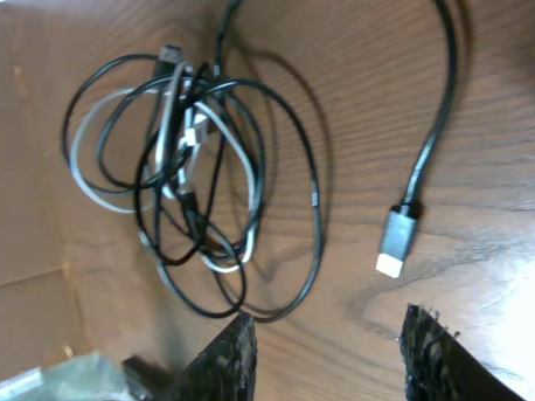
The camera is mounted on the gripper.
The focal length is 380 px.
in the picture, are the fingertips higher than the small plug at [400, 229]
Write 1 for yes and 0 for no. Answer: 0
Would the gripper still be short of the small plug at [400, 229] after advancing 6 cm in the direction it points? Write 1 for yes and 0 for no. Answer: 1
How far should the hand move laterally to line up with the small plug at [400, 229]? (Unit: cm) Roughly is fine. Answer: Right: 4 cm
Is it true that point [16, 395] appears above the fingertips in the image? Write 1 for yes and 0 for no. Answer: 0
